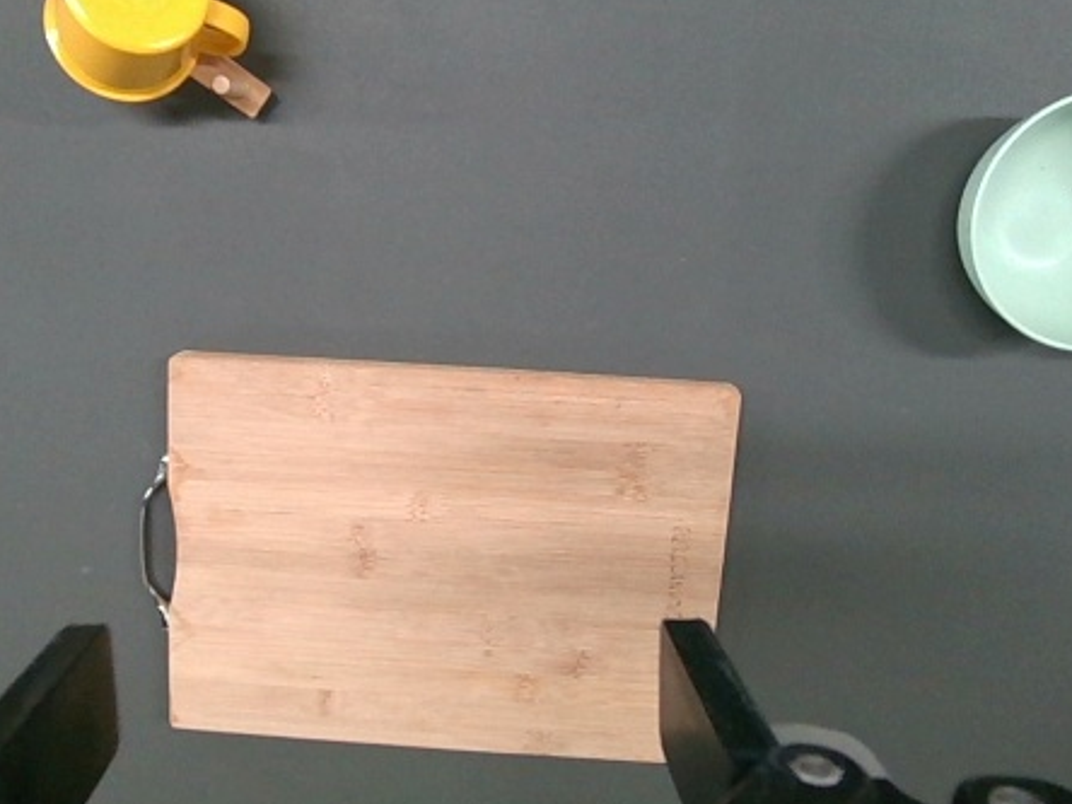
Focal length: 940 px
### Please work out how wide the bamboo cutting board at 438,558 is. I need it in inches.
12.8 inches

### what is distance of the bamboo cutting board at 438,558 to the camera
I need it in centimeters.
56.1 centimeters

